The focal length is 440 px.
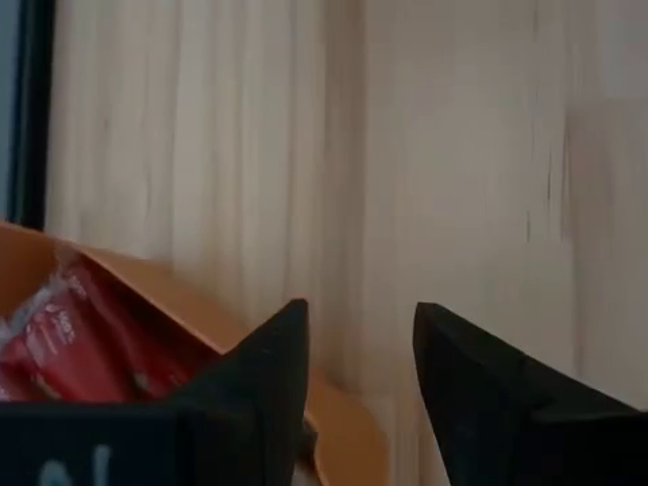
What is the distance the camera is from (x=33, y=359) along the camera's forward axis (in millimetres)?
218

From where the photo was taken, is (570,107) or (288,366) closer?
(288,366)

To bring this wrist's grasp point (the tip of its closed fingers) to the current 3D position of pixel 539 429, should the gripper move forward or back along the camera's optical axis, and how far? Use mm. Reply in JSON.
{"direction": "back", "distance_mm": 54}

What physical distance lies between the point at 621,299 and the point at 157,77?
12.86 inches

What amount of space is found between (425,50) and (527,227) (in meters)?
0.118

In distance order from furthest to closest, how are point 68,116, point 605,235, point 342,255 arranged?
point 68,116
point 342,255
point 605,235

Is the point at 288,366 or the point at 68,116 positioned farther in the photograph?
the point at 68,116

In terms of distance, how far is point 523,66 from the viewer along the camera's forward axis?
9.32 inches

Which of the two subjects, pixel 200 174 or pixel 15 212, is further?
pixel 15 212

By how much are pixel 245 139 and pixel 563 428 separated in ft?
0.887

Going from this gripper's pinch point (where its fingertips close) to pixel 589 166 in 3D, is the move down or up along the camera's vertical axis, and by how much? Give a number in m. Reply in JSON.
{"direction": "up", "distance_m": 0.059}

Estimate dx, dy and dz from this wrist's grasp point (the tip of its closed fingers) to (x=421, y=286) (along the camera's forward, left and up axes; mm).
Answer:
(138, -44, -5)

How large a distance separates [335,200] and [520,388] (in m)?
0.212

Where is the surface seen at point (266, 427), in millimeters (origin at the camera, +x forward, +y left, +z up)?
(61, 8, -26)

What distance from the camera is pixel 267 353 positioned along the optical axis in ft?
0.244

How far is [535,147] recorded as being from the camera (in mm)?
232

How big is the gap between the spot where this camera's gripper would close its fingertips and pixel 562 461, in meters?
0.061

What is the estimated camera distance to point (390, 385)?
249mm

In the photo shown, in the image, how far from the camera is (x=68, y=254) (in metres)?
0.233

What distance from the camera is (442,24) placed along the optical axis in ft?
0.831

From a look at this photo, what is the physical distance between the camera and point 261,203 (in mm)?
284

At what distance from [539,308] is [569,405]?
0.187m

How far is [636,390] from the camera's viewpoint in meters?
0.210

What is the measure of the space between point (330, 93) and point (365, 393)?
18.3 cm

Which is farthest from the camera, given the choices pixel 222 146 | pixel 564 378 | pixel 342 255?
pixel 222 146

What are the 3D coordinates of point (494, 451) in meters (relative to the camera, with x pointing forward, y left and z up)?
(0.066, -0.026, -0.032)

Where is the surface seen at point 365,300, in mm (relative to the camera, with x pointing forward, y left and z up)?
(257, -24, -34)
